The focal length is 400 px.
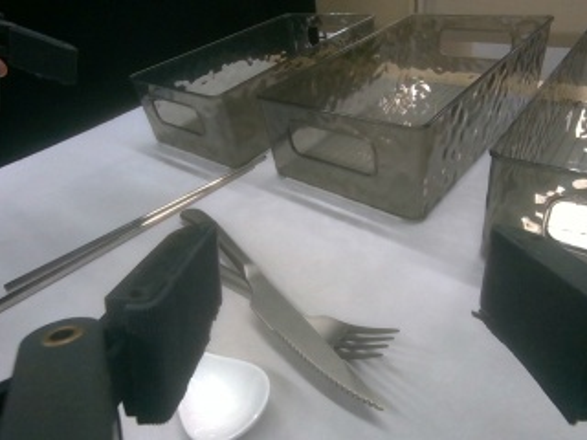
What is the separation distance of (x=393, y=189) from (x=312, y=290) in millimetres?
93

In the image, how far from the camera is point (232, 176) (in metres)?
0.384

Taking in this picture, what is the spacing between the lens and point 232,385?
0.212m

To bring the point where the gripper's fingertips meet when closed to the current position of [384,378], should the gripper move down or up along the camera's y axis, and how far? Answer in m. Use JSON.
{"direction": "down", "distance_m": 0.074}

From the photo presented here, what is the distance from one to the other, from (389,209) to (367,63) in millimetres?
206

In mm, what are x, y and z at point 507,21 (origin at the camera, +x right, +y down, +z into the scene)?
(221, -206, 398)

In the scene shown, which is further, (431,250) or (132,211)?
(132,211)

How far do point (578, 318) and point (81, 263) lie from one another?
33.6 centimetres

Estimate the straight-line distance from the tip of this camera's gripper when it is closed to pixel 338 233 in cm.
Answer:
18.3

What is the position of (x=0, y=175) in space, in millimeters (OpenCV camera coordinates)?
(-333, -51, 471)

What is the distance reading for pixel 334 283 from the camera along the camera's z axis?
0.257m

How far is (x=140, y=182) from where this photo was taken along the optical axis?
16.04 inches

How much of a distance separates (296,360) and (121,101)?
643 mm

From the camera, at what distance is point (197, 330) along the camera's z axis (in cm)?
8.6

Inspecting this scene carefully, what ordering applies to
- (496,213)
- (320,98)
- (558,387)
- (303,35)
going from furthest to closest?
1. (303,35)
2. (320,98)
3. (496,213)
4. (558,387)

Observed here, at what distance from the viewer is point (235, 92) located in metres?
0.355

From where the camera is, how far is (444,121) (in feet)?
0.850

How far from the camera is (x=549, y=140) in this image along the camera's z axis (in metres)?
0.315

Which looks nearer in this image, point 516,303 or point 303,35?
point 516,303

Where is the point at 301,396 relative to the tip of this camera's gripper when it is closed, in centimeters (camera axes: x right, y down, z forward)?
(-1.1, 8.3, 8.9)

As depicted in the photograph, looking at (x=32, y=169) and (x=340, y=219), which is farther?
(x=32, y=169)

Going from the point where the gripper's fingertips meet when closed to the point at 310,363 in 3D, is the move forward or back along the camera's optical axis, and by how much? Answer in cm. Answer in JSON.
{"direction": "forward", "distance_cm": 9.7}

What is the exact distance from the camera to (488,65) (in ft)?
1.416

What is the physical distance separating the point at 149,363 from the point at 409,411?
0.156 meters

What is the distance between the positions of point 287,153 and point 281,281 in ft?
0.406

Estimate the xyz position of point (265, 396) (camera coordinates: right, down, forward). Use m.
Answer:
(-0.013, 0.085, 0.192)

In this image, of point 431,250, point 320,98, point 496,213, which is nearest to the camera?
point 496,213
